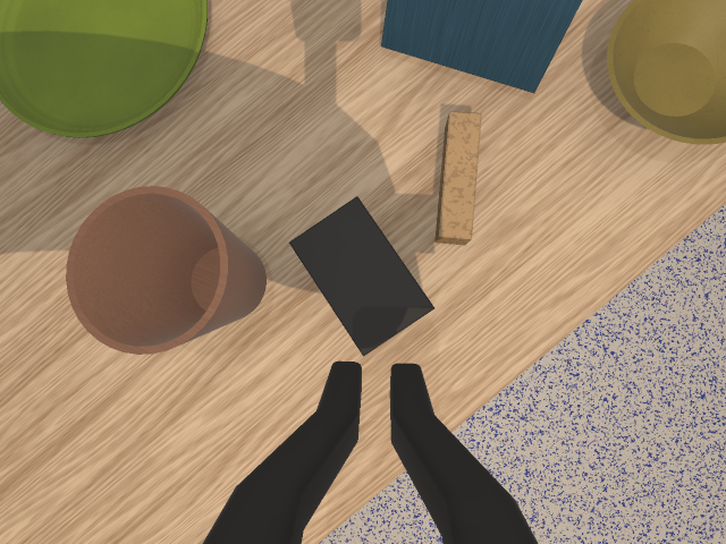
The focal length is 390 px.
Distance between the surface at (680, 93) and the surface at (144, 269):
291 millimeters
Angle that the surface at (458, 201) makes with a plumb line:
90 deg
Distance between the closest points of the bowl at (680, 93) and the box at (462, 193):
63 millimeters
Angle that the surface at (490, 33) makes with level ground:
62 deg
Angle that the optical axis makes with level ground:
83 deg
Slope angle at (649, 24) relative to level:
40 deg
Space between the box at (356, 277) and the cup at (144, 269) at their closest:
21 millimeters
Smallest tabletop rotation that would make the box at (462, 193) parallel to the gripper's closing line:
86 deg
